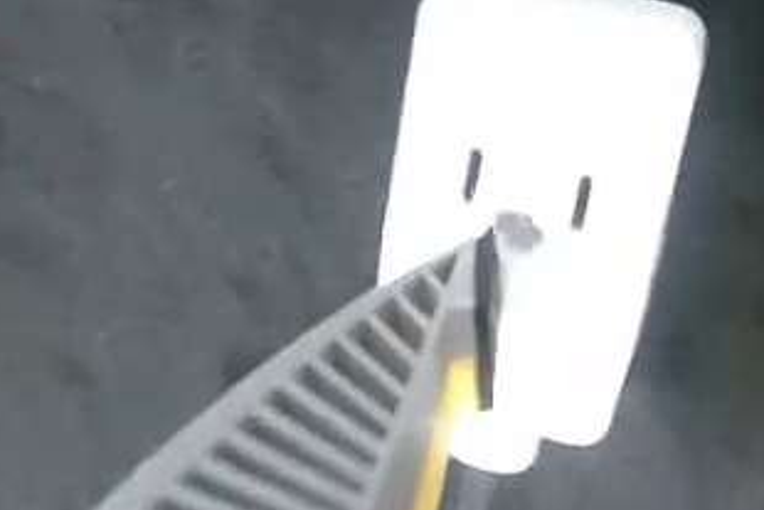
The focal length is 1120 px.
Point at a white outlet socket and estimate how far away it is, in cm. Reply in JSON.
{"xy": [553, 89], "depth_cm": 12.7}
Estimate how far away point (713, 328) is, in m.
0.14
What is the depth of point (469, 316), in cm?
11.5
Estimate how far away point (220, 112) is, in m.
0.14
